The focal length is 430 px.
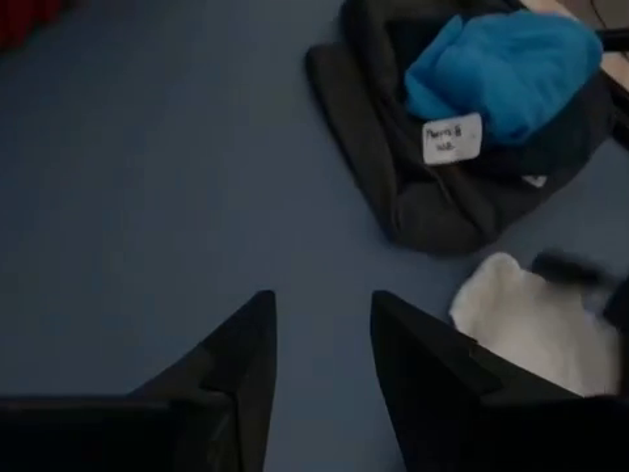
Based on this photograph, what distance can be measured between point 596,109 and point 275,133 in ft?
1.126

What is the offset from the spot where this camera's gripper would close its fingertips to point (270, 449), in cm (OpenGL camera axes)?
(-3.4, -12.1, -16.8)

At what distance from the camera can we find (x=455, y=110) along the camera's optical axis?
0.370 meters

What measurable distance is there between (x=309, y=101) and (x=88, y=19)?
0.198 metres

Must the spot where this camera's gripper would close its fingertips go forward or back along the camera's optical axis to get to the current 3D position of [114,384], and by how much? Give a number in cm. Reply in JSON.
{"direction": "forward", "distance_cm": 14.5}

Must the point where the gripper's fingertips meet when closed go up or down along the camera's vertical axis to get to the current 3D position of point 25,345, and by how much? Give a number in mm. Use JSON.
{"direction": "down", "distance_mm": 45}

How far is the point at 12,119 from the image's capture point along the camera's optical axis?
0.286 meters

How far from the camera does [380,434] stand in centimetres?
31.1

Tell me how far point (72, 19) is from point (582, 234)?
1.793 ft

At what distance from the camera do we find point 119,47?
33.9 cm

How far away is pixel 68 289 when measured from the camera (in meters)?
0.263

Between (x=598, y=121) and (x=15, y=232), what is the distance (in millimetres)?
541

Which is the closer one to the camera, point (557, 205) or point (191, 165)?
point (191, 165)

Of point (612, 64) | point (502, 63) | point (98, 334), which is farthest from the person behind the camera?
point (612, 64)

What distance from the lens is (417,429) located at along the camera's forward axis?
79 mm

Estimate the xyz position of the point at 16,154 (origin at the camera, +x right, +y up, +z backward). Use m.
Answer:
(-0.204, 0.056, -0.279)

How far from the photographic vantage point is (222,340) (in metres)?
0.076

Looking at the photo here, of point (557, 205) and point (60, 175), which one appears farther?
point (557, 205)

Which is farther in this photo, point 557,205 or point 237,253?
point 557,205

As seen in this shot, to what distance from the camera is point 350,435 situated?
11.87 inches

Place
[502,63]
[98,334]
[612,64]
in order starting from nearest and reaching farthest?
[98,334] → [502,63] → [612,64]

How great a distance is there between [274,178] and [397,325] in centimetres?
27.9

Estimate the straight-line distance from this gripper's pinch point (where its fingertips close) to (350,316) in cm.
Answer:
23.0

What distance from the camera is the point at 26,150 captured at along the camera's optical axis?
282 mm

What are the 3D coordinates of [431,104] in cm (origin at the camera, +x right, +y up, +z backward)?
(10.3, 11.6, -38.0)

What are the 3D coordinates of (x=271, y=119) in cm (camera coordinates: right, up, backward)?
(-3.8, 10.2, -37.4)

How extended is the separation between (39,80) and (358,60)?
281 millimetres
